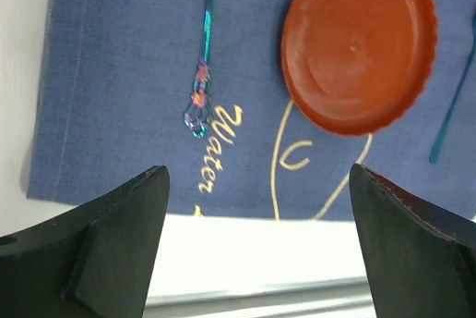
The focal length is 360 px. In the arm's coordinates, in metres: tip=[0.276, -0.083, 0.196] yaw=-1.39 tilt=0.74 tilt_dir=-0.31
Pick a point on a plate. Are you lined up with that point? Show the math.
Plate: at (360, 32)
Spot straight below the gripper: (179, 106)
Gap right in the picture ≈ 0.178 m
Gap up in the picture ≈ 0.062 m
Picture right, in the arm's axes = (cos(yaw), sin(yaw)) = (cos(-1.39), sin(-1.39)) = (0.180, -0.984)
Picture up, in the arm's axes = (-sin(yaw), cos(yaw)) = (0.984, 0.180)
Move = gap right × picture right + gap up × picture up = 0.178 × (0.180, -0.984) + 0.062 × (0.984, 0.180) = (0.093, -0.164) m
New position = tip + move = (0.276, -0.083) + (0.093, -0.164) = (0.369, -0.247) m
Length of the move = √(0.093² + (-0.164)²) = 0.189 m
Lined up (within 0.02 m)? 0.189 ≥ 0.02, so no
